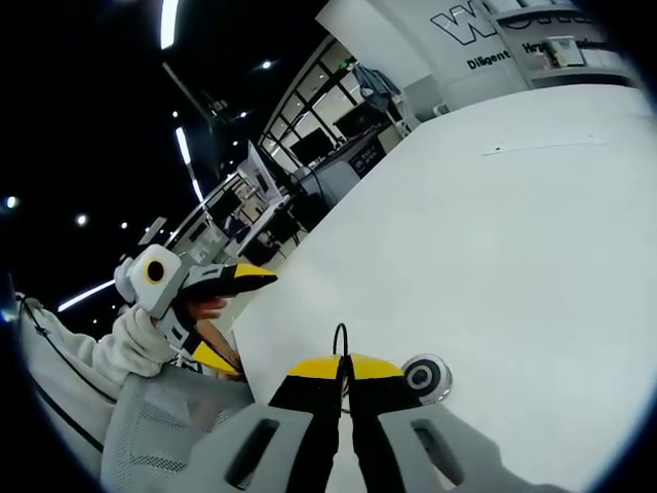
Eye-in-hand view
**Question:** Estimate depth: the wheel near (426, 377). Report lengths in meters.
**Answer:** about 0.131 meters

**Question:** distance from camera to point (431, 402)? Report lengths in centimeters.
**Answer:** about 11.7 centimeters

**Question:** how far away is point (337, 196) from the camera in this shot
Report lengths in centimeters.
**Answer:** about 240.1 centimeters

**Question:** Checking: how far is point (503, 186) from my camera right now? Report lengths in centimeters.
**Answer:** about 23.9 centimeters

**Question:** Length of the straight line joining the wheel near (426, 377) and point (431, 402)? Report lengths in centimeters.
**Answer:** about 2.0 centimeters

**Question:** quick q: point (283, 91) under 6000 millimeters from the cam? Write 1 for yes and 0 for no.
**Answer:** 1

